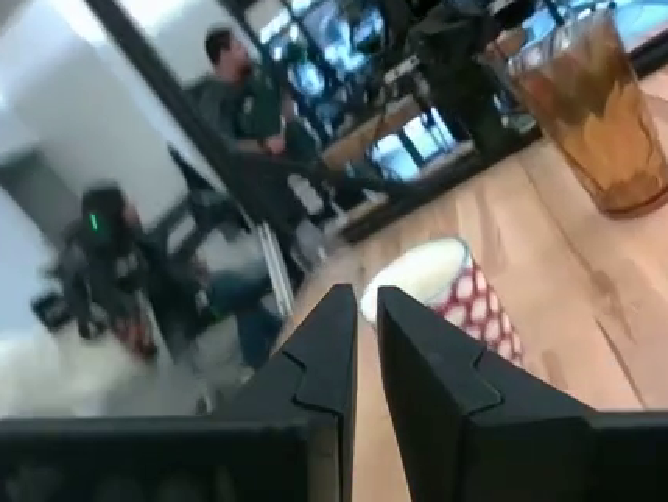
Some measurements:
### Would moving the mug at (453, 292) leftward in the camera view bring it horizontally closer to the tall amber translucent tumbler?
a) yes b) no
b

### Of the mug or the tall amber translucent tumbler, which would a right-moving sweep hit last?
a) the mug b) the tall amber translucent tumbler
b

